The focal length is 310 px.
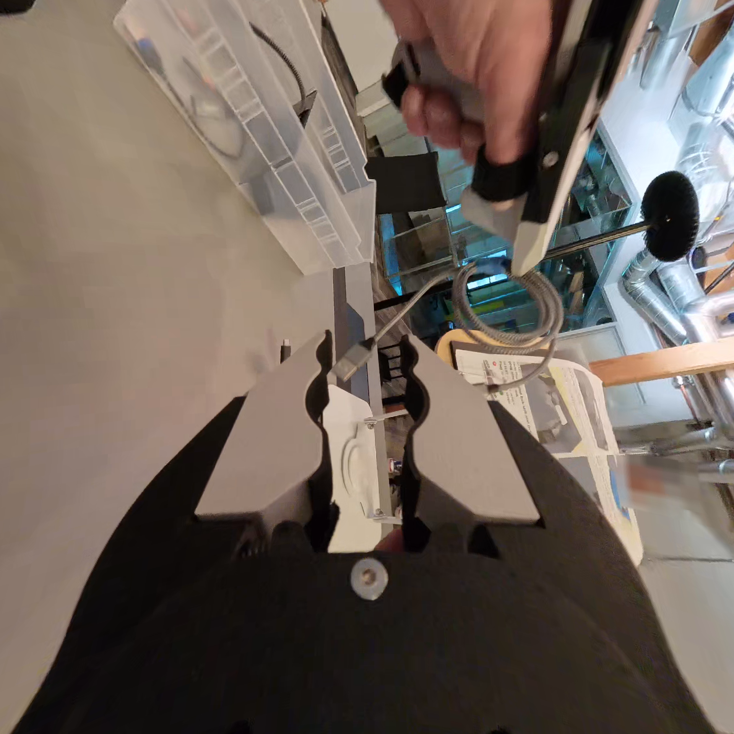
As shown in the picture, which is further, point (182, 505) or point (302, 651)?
point (182, 505)

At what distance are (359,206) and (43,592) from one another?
0.513 metres

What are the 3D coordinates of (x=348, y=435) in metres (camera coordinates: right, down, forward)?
(-0.028, 0.100, 0.450)

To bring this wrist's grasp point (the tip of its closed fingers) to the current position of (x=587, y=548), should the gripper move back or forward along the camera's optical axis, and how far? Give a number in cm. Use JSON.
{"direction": "back", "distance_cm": 9.5}

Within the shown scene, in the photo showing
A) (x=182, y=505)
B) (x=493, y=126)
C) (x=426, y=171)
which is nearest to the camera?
(x=182, y=505)

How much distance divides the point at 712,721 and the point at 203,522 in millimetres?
5310

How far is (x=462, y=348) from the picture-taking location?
15.96 inches

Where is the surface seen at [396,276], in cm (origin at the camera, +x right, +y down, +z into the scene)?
(36.8, -114.3, 387.6)

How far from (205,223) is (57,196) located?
0.113 metres

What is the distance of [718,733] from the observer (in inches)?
108.64

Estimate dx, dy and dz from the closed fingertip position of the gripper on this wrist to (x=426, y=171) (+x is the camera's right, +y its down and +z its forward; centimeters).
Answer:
(22.8, -74.0, 103.6)

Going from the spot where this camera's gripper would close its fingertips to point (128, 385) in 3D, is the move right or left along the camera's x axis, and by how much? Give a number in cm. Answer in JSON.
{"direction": "left", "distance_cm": 15.4}

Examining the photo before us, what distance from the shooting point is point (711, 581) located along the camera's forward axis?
3.059 m

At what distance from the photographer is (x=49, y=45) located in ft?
0.643

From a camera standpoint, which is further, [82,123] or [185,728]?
[82,123]

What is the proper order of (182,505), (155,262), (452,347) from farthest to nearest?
(452,347)
(155,262)
(182,505)

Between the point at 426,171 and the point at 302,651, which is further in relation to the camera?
the point at 426,171

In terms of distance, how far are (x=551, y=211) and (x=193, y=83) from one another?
0.312 m

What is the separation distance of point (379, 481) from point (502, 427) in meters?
0.476

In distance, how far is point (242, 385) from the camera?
0.288 metres

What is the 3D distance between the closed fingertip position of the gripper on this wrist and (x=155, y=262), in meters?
0.191

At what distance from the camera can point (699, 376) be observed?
2395mm

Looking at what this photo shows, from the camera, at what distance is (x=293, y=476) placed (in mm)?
70

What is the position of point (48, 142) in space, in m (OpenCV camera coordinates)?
(-0.191, -0.135, 0.185)

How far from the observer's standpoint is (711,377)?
7.403ft

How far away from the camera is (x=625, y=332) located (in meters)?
3.429
